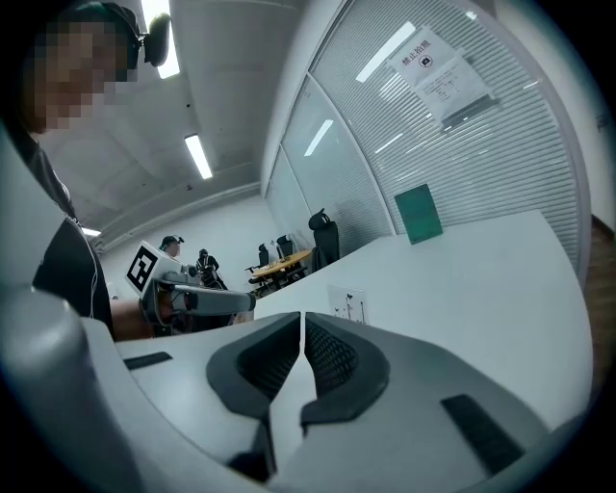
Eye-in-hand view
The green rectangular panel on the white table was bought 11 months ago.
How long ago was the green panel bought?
The green panel was bought 11 months ago.
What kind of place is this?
It is an indoor office-like room with a white table, glass partitions and chairs.
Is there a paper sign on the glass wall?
Yes, a paper sign is stuck on the glass wall.
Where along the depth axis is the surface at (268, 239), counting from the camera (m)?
Around 4.09 metres.
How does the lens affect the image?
Strong fisheye distortion with dark corners.
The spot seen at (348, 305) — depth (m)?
That's 0.21 metres.
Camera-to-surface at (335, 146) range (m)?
Roughly 1.15 metres from the viewpoint.
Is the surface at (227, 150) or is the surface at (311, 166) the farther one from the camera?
Farther: the surface at (227, 150)
